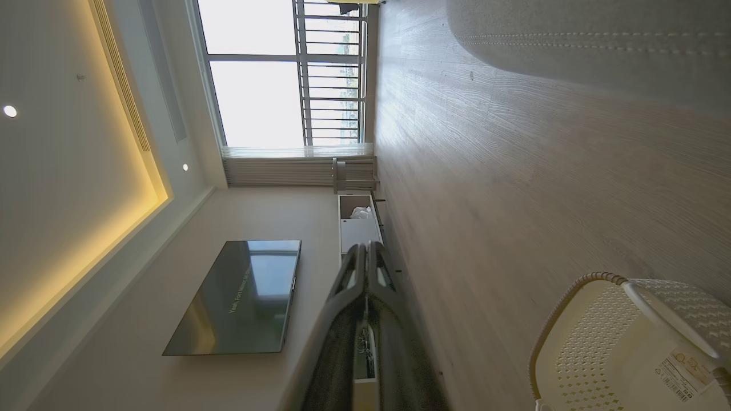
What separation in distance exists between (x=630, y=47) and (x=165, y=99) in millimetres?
3945

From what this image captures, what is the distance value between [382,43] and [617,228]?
2.602 metres

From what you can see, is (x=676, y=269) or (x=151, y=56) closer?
(x=676, y=269)

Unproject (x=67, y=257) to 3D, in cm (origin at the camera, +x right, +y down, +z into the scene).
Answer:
(-231.2, 41.8, 210.1)

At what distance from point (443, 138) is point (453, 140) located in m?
0.105

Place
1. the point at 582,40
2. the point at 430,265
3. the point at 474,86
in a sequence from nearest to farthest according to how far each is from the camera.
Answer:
1. the point at 582,40
2. the point at 474,86
3. the point at 430,265

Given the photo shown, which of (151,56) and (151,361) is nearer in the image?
(151,361)

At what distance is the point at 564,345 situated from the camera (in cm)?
41.0

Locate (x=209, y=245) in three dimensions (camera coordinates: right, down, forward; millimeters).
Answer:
(-1460, 394, 2654)

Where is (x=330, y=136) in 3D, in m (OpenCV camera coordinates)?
(-0.420, -0.855, 3.589)

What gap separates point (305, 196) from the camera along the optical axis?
332.9cm

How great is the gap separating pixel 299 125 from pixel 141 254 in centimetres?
215.2

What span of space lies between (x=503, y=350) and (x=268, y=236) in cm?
231.0

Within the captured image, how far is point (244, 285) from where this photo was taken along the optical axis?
2.118 m

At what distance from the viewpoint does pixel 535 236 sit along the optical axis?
0.687 meters

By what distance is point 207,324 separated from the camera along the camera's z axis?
6.034 feet

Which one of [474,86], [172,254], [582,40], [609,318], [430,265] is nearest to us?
[582,40]

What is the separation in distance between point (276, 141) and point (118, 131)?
1.576m

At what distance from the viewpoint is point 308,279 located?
2212mm

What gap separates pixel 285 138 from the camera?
141.48 inches

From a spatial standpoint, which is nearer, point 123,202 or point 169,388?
point 169,388

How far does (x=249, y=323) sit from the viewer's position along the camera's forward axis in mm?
1837

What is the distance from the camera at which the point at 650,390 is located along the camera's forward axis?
398 millimetres
